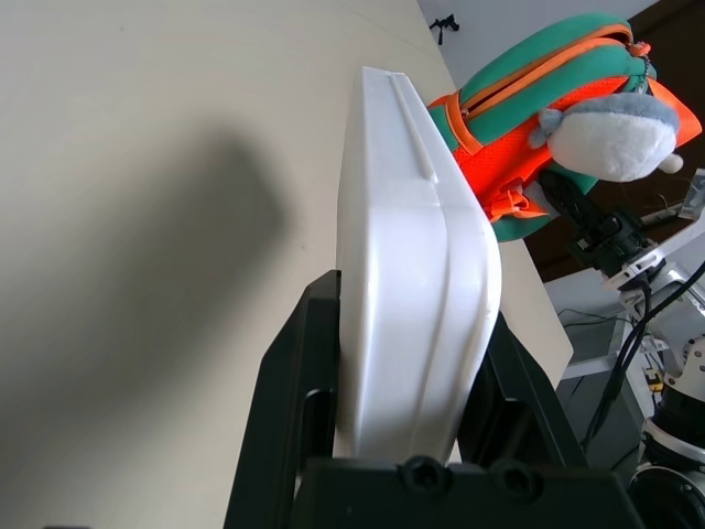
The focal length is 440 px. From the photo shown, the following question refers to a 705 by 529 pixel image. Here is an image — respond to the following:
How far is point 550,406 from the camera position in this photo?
0.081 m

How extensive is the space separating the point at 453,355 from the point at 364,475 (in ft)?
0.097

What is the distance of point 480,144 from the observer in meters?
0.362

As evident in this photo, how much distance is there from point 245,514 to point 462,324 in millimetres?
46

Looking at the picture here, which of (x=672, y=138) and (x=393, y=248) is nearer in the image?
(x=393, y=248)

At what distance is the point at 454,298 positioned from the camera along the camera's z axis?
0.076 metres

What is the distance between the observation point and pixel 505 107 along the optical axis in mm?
347

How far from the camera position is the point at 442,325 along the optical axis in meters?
0.078

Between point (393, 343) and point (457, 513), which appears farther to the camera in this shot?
point (393, 343)

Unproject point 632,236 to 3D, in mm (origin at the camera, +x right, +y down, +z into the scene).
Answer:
(255, -28, 392)

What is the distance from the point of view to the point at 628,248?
1.286 ft

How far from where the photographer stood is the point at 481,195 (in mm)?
403

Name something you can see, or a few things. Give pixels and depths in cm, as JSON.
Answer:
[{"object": "pencil case", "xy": [410, 288], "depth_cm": 7.5}]

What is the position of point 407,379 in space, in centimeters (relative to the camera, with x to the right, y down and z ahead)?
(1.0, 2.1, 8.2)

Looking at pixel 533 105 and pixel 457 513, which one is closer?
pixel 457 513

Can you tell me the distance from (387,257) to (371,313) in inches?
0.40

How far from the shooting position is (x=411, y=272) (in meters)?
0.075

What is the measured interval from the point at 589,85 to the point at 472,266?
12.85 inches
